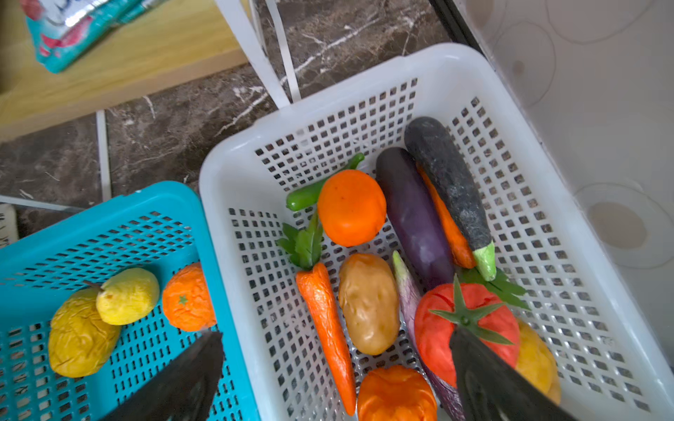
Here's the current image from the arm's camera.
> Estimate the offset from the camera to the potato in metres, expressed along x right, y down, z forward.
(0.029, 0.081, 0.215)
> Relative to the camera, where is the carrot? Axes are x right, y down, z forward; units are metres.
(-0.018, 0.090, 0.239)
